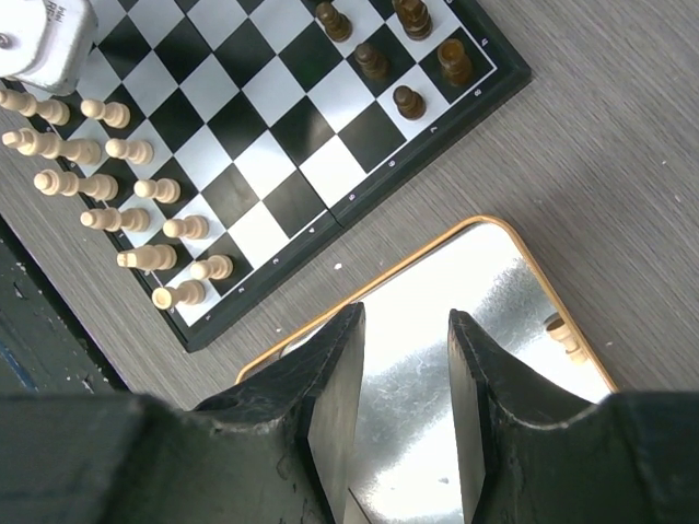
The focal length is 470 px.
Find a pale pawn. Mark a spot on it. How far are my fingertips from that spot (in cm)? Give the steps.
Where the fingertips would meet: at (403, 317), depth ≈ 14.9 cm
Pale pawn: at (189, 292), depth ≈ 30.7 cm
Forward = object depth - fingertip depth = 30.7 - 14.9 = 15.8 cm
Right of the fingertips ≈ -14.2 cm
Down from the fingertips ≈ 0.2 cm
Straight-line distance = sqrt(forward^2 + right^2 + down^2) = sqrt(15.8^2 + (-14.2)^2 + 0.2^2) = 21.2 cm
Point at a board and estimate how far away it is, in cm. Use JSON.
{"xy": [286, 142], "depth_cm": 29.5}
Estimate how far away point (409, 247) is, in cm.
30.0
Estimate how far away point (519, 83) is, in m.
0.27
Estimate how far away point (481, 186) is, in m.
0.29
